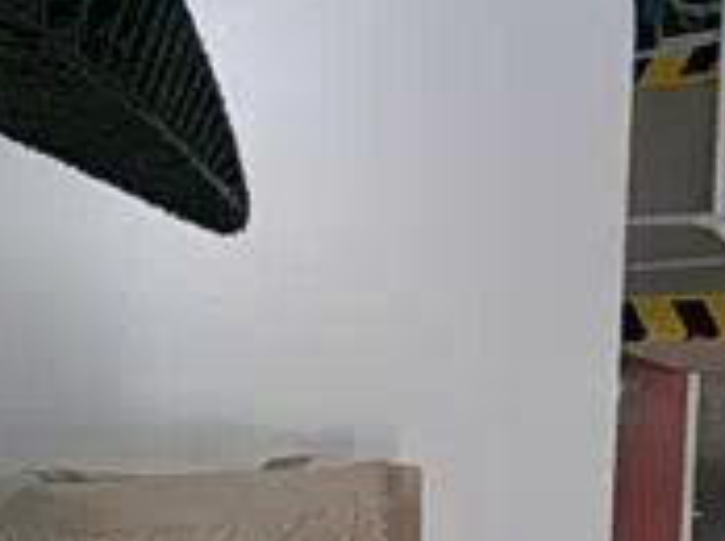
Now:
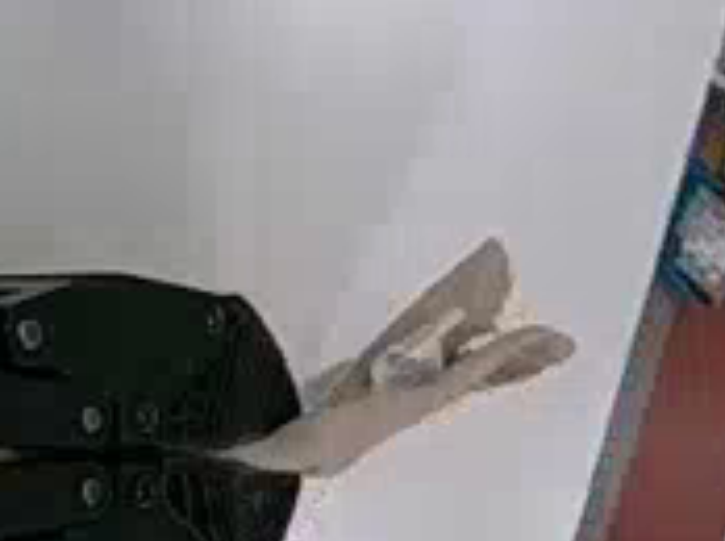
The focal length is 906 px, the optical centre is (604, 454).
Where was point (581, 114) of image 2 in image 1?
[543, 95]
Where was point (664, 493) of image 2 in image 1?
out of view
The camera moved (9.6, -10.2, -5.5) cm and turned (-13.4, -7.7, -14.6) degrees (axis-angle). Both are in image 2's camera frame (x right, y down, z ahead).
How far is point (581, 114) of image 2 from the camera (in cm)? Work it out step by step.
Same point in image 1: (543, 95)
Lens distortion: small
With the camera's turn undone = (543, 95) rotated by (13.4, 7.7, 14.6) degrees = (800, -171)
Disparity in y = -171 - 114 = -285 px
Pixels from centre = -171 - 454 = -625 px
Depth = (focal length * move down - pixels from centre * move ahead) / disparity = (906 * (-10.2) - (-625) * (-5.5)) / (-285) = (-9241.2 - 3437.5) / (-285) = -12678.7 / (-285) = 44.5 cm
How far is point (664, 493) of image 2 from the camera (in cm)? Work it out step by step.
Same point in image 1: out of view, so can't triangulate
Depth by eye ~ 299.1 cm
